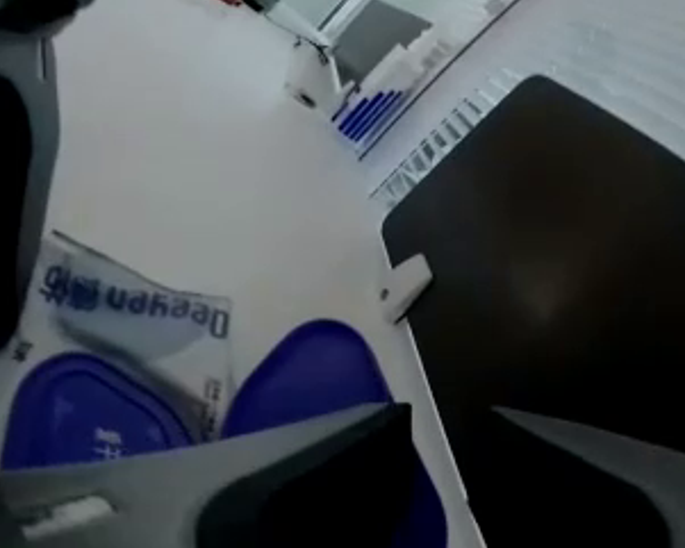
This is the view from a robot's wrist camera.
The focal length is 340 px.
Tell me how far into the scene point <135, 110> sits, measured from the camera.
a) 45 cm
b) 125 cm
c) 75 cm
d) 27 cm
d
Tell me how far into the scene point <520, 246> sits, measured from the camera.
a) 15 cm
b) 22 cm
c) 10 cm
b
Tell me how far into the scene point <337, 185> sits, measured from the camera.
a) 43 cm
b) 10 cm
c) 20 cm
d) 92 cm
a
Tell me how far into the scene point <385, 98> sits, measured from the camera.
a) 50 cm
b) 101 cm
a
Tell me how far into the scene point <388, 162> sits, measured from the camera.
a) 87 cm
b) 27 cm
c) 48 cm
c
Tell me how far into the scene point <570, 221> sits, measured from the camera.
a) 19 cm
b) 40 cm
c) 84 cm
a
How much distance lies between point <376, 342> and point <388, 162>, point to point?
a) 130 cm
b) 271 cm
c) 62 cm
d) 30 cm
d
